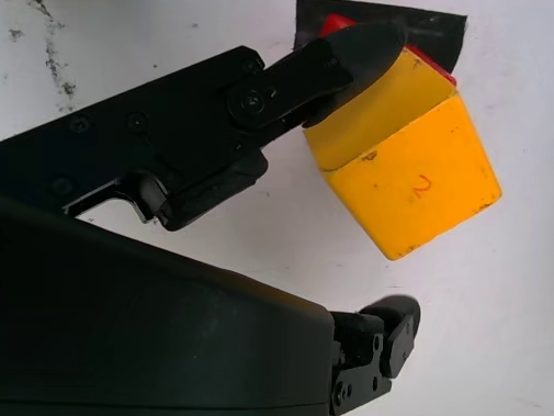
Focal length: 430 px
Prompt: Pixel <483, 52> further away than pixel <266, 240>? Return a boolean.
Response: False

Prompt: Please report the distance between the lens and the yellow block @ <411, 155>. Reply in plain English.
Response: The distance between the camera and the yellow block @ <411, 155> comes out to 12.8 cm.

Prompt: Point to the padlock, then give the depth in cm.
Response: No padlock in view, so I can't say.

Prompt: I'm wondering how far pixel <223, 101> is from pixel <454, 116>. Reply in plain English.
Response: A straight line from pixel <454, 116> to pixel <223, 101> would be 7.1 cm long.

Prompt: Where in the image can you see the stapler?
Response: I can't answer that: there isn't a stapler in the photo.

